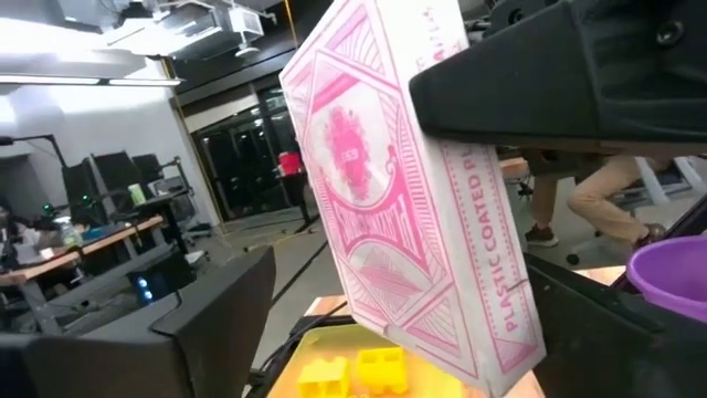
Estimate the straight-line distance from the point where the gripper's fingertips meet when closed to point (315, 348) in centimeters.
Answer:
54.5

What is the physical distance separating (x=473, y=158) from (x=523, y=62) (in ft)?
0.076

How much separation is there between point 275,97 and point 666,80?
5447 mm

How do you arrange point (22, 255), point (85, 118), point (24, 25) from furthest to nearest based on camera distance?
point (85, 118) → point (24, 25) → point (22, 255)

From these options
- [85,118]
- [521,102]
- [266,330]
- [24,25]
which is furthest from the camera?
[85,118]

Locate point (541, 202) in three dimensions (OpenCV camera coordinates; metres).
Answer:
(1.218, 0.003, 2.328)

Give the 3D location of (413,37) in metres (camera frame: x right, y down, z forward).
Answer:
(0.013, -0.038, 0.081)

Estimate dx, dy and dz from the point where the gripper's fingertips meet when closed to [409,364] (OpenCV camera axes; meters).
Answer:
(0.074, 0.234, 0.447)

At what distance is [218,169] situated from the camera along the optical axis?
5.602m

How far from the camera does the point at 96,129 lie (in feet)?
14.553

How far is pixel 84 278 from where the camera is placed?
3077 millimetres

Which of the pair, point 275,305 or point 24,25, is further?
point 24,25

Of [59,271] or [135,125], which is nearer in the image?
[59,271]

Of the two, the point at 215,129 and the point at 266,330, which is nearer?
the point at 266,330

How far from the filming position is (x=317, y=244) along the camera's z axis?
399.2cm

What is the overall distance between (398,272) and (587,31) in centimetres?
7.0

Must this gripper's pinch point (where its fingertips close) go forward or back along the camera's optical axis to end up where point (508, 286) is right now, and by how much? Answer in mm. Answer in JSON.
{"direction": "back", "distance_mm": 24}

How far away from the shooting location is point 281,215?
5.569m

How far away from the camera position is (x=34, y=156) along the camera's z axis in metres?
3.732

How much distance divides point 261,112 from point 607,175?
4.520m

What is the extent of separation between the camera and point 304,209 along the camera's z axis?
5.026 m

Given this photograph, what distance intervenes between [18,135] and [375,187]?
17.285ft

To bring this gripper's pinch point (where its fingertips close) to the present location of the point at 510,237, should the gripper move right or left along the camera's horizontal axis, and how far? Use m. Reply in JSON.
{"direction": "right", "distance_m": 0.027}

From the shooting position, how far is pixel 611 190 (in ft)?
5.965

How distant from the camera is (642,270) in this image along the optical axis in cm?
42.2

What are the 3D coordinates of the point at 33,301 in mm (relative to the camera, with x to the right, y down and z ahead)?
(-2411, 739, 2647)

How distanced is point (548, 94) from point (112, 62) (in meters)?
5.610
